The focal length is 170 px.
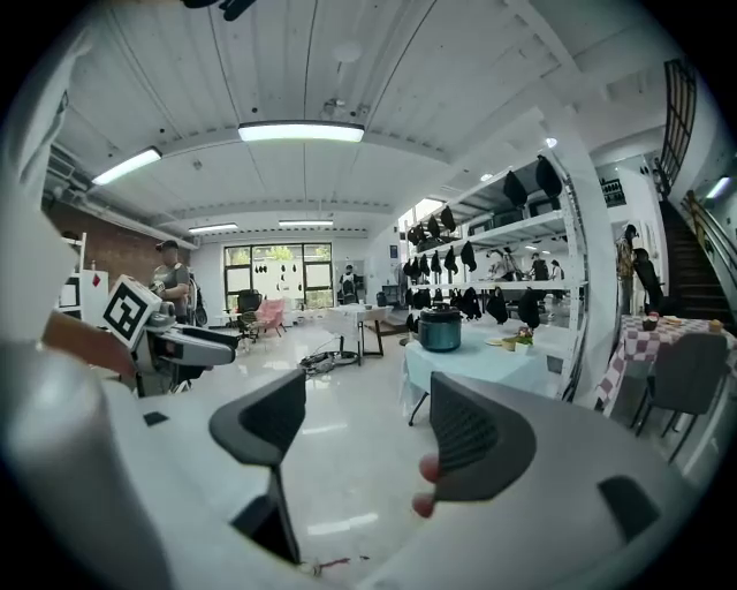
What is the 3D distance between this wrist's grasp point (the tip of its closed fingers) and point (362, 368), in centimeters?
225.9

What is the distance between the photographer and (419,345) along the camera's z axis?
1.095 metres

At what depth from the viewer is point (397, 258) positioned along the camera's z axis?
18.841ft

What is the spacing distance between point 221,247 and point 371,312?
17.068 feet

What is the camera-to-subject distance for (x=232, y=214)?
2.919 meters

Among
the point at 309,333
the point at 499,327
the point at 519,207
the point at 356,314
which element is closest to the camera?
the point at 519,207

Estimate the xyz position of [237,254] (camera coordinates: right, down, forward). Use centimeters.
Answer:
(-395.6, -111.3, 457.2)

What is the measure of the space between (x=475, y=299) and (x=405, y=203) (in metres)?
2.756

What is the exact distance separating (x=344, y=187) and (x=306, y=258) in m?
2.822

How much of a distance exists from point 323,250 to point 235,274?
9.353 ft

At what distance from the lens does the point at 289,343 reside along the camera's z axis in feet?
10.470

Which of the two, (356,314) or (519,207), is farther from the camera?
(356,314)

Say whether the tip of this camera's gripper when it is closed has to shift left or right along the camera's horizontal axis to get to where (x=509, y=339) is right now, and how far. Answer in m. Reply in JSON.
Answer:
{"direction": "right", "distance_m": 0.899}

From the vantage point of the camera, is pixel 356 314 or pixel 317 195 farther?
pixel 317 195

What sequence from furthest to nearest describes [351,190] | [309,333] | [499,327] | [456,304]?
[309,333]
[351,190]
[456,304]
[499,327]

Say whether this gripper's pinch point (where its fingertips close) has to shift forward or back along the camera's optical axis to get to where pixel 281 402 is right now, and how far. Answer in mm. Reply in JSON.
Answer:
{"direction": "back", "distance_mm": 41}

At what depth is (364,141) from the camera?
164.7cm

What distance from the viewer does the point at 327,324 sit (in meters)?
2.500

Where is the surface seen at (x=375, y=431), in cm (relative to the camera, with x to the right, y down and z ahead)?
(6.9, 104.0, 107.2)

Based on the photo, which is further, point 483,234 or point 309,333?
point 309,333

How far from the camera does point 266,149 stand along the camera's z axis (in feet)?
5.571

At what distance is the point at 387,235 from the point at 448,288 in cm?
432.6

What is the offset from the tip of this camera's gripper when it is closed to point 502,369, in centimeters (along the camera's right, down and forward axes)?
(62.7, 30.8, 52.7)

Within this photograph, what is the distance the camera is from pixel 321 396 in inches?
59.55

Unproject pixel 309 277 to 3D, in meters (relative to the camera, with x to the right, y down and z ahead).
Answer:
(-1.764, -0.406, 5.175)

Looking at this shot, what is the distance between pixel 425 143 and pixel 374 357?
3.101m

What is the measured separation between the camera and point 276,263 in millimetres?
4951
